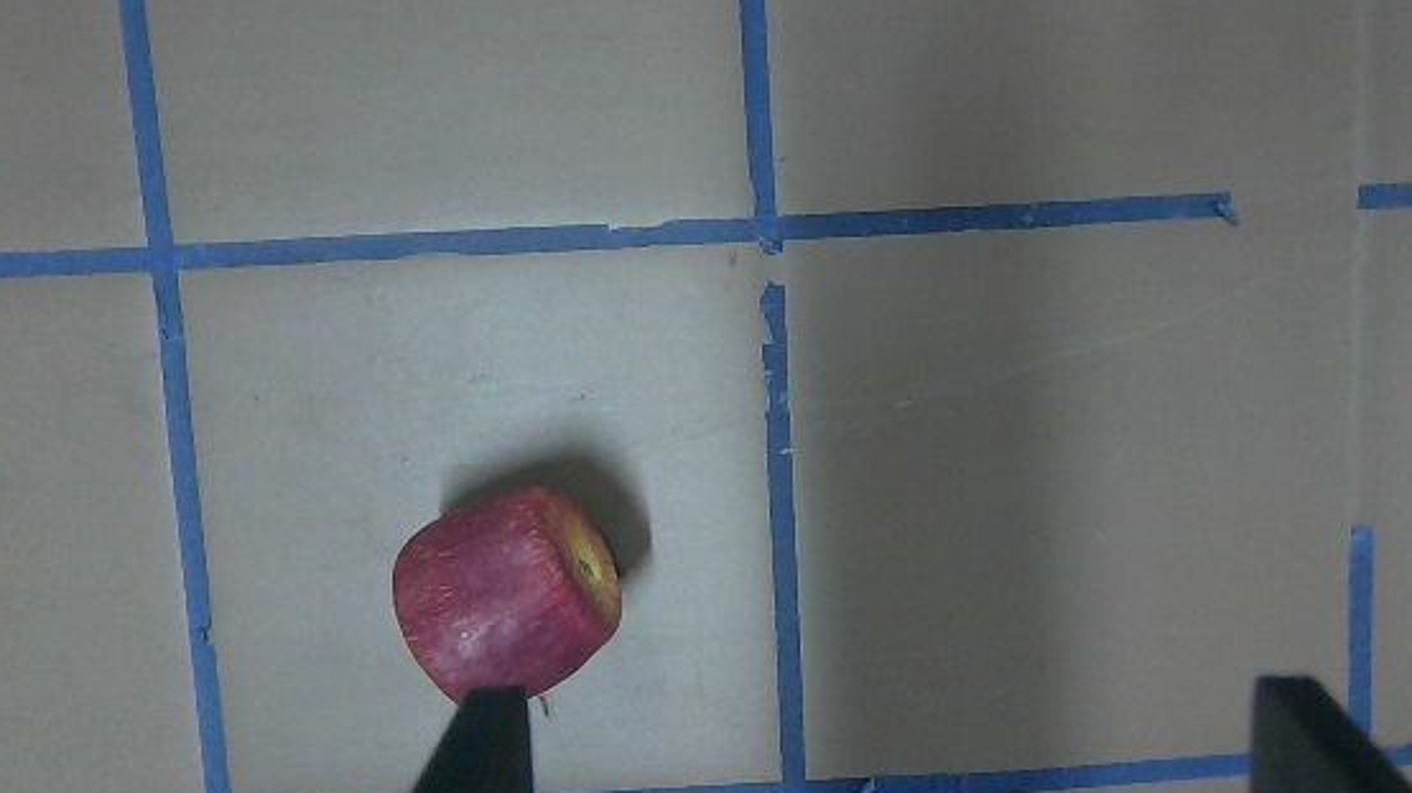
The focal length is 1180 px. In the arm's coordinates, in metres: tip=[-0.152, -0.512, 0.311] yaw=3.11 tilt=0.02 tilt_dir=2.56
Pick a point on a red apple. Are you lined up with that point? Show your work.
Red apple: pixel (508, 592)
Where the gripper would land: (808, 333)
Error right in the image: about -0.113 m
Error up in the image: about -0.089 m
Image right, in the arm's axes = (cos(yaw), sin(yaw)) = (cos(3.11), sin(3.11)) = (-1.000, 0.032)
Image up, in the arm's axes = (-sin(yaw), cos(yaw)) = (-0.032, -1.000)
Move = error right * image right + error up * image up = -0.113 * (-1.000, 0.032) + (-0.089) * (-0.032, -1.000) = (0.116, 0.085) m
Goal = tip + move = (-0.152, -0.512) + (0.116, 0.085) = (-0.036, -0.427) m
Length of the move = sqrt(0.116^2 + 0.085^2) = 0.144 m
Lined up (within 0.02 m)? 0.144 >= 0.02, so no
